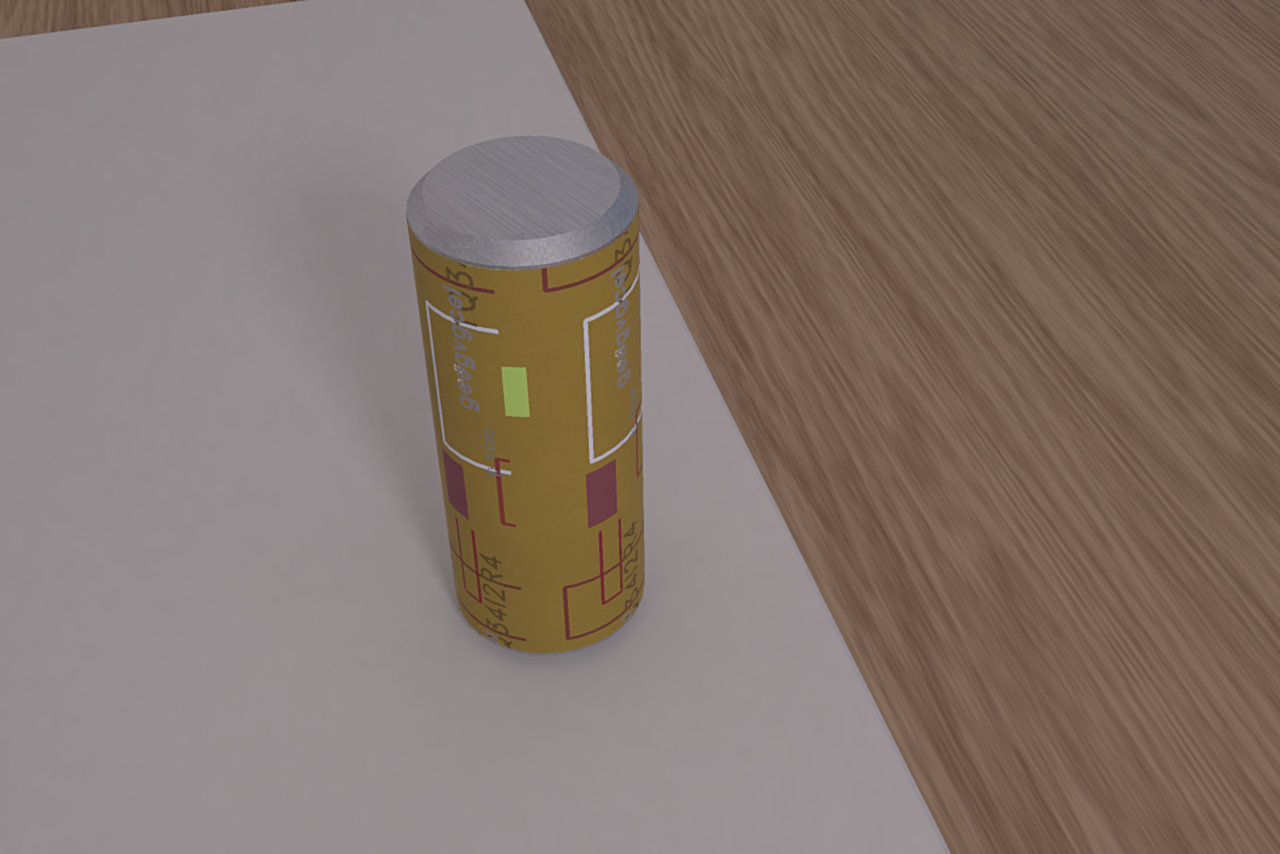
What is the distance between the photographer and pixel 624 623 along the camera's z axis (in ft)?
1.38

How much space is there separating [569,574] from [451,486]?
0.04 meters

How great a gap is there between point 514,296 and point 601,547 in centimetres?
8.5

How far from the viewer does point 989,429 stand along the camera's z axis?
4.772 ft

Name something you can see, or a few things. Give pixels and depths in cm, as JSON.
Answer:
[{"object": "can", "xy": [535, 385], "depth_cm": 35.2}]

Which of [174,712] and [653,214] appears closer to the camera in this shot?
[174,712]

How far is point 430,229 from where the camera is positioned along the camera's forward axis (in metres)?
0.34

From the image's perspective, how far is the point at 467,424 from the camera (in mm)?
365

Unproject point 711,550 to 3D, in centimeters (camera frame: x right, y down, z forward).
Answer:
(2.1, 3.6, 44.7)

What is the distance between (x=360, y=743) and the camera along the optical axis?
39.5 cm

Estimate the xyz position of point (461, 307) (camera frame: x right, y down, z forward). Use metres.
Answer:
(-0.040, -0.027, 0.342)

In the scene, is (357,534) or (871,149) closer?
(357,534)

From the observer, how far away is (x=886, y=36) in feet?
6.82

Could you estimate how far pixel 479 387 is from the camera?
35.5cm

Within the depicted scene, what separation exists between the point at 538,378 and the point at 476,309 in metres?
0.02

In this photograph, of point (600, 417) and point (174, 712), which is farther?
point (174, 712)

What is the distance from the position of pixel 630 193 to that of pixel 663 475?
0.14 meters

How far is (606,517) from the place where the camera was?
388mm
